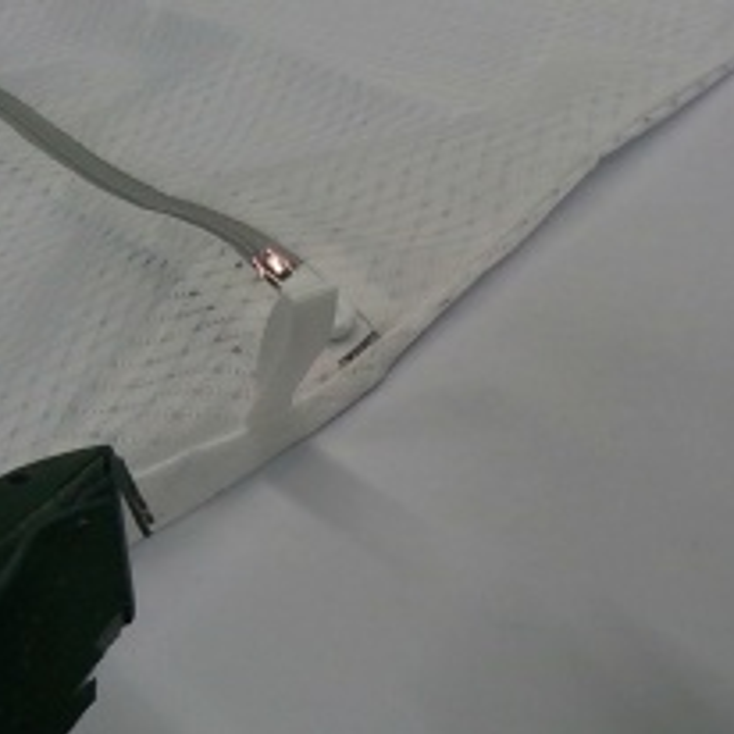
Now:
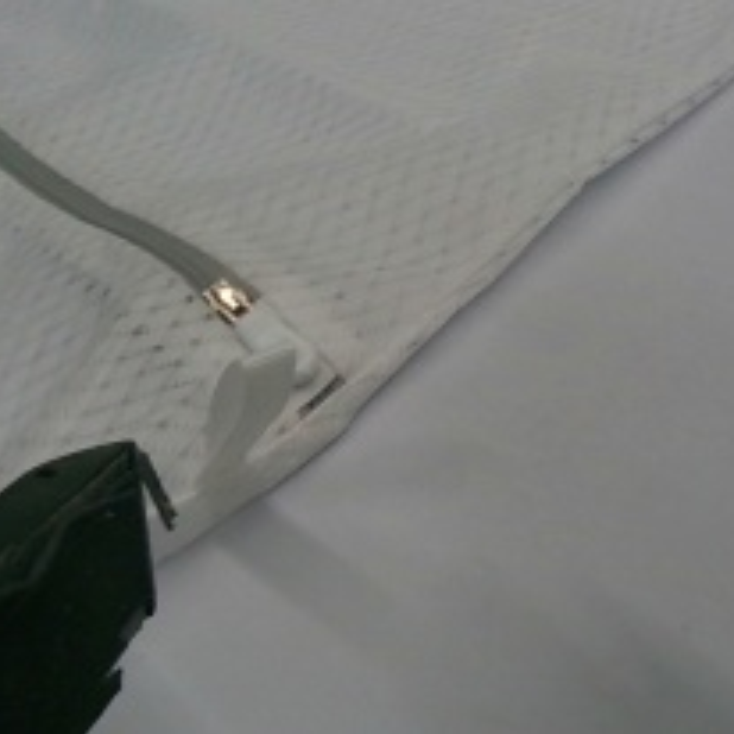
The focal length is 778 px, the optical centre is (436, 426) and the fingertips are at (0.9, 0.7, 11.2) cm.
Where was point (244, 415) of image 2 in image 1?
[290, 350]
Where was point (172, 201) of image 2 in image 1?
[221, 187]
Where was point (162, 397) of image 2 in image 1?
[216, 347]
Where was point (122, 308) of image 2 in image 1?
[179, 274]
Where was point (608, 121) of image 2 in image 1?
[622, 103]
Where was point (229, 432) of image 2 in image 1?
[277, 369]
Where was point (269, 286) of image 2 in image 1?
[310, 254]
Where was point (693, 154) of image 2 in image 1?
[702, 131]
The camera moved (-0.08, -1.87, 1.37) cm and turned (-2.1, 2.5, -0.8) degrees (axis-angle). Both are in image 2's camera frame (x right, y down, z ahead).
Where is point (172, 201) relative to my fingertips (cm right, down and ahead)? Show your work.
Same point in image 1: (221, 187)
Lens distortion: small
Without the rotation = (221, 187) rotated by (2.1, -2.5, 0.8) degrees = (185, 149)
Disparity in y = 149 − 201 = -52 px
Pixels from centre = 149 − 426 = -277 px
Depth = (focal length × move down − pixels from centre × move ahead) ÷ disparity = (778 × (-1.87) − (-277) × 1.37) ÷ (-52) = (-1454.86 − (-379.49)) ÷ (-52) = -1075.37 ÷ (-52) = 20.7 cm
Right of the camera = (x − centre x) × depth ÷ focal length = (172 − 436) × 20.7 ÷ 778 = -7.0 cm
Down from the camera = (y − centre y) × depth ÷ focal length = (201 − 426) × 20.7 ÷ 778 = -6.0 cm
From the fingertips = (right, down, depth) − fingertips = (-7.0, -6.0, 20.7) − (0.9, 0.7, 11.2) = (-7.9, -6.7, 9.5) cm
Would the fingertips close on that exact spot? no
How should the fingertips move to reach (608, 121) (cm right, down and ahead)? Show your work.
Same point in image 1: (622, 103)
Lens distortion: small
Without the rotation = (622, 103) rotated by (2.1, -2.5, 0.8) degrees = (594, 75)
Disparity in y = 75 − 121 = -46 px
Pixels from centre = 75 − 426 = -351 px
Depth = (focal length × move down − pixels from centre × move ahead) ÷ disparity = (778 × (-1.87) − (-351) × 1.37) ÷ (-46) = (-1454.86 − (-480.87)) ÷ (-46) = -973.99 ÷ (-46) = 21.2 cm
Right of the camera = (x − centre x) × depth ÷ focal length = (608 − 436) × 21.2 ÷ 778 = 4.7 cm
Down from the camera = (y − centre y) × depth ÷ focal length = (121 − 426) × 21.2 ÷ 778 = -8.3 cm
From the fingertips = (right, down, depth) − fingertips = (4.7, -8.3, 21.2) − (0.9, 0.7, 11.2) = (3.8, -9.0, 10.0) cm
Would the fingertips close on that exact spot? no
